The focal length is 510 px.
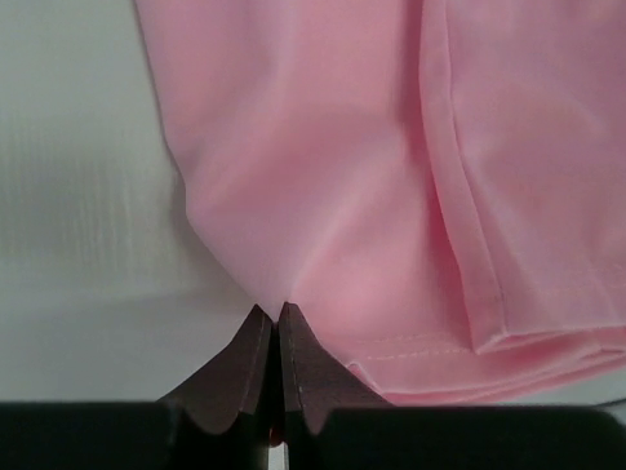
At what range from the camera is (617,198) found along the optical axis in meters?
0.248

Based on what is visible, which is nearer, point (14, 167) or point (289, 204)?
point (14, 167)

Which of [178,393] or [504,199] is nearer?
[178,393]

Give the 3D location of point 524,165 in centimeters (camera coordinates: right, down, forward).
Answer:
(9.2, -3.0, 22.8)

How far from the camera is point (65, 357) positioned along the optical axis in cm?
16.6

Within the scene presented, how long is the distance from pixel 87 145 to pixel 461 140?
146 mm

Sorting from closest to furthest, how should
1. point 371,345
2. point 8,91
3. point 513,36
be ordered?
1. point 8,91
2. point 371,345
3. point 513,36

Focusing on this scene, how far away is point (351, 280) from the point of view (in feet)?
0.644

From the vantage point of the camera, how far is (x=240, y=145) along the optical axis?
0.597 ft

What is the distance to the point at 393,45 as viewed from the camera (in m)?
0.209

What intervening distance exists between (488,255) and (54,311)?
167 mm

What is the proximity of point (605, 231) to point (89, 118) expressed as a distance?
23.0 cm

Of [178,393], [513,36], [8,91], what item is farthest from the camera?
[513,36]

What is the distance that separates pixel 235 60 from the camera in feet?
0.598

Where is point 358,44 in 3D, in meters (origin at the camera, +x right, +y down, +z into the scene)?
(0.018, -0.075, 0.204)

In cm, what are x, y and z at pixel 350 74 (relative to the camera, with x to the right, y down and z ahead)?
(1.4, -6.3, 20.3)

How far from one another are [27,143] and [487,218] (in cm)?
17.5

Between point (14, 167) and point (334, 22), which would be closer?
point (14, 167)

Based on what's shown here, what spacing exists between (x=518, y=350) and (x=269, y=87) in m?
0.149

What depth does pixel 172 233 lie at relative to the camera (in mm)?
177

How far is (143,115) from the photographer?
173 millimetres

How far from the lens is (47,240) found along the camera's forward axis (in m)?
0.163

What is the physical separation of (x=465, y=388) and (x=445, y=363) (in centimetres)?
1.3
